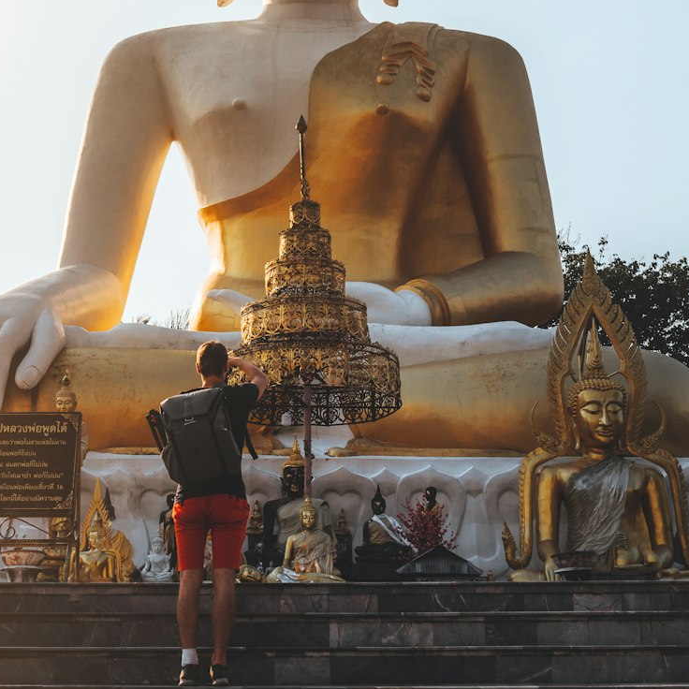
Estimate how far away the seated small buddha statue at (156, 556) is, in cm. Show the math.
Endpoints: (159, 534), (159, 582)
Actual span ≈ 26.6 cm
Span in pixels = 582 − 534 = 48 px
Focal length ≈ 1410 px
Distance from the camera = focal length × actual span ÷ span in pixels = 1410 × 26.6 ÷ 48 = 781.4 cm
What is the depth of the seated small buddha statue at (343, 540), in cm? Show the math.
Endpoints: (342, 509), (346, 580)
Actual span ≈ 39.3 cm
Span in pixels = √((346 − 342)² + (580 − 509)²) = 71 px
Distance from the camera = focal length × actual span ÷ span in pixels = 1410 × 39.3 ÷ 71 = 780.5 cm
